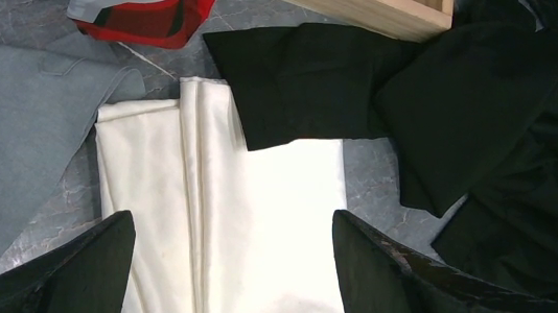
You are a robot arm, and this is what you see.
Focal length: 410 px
[request] Should you shift left or right to be lined up with the black fabric near column 468, row 101?
[reply] right
[request] fingertips—the cream cloth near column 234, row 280 distance? [millimeters]
[reply] 210 millimetres
[request] 280 millimetres forward along the gripper axis — would that still leave it short of the black fabric near column 468, row 101? Reply YES or NO.
[reply] NO
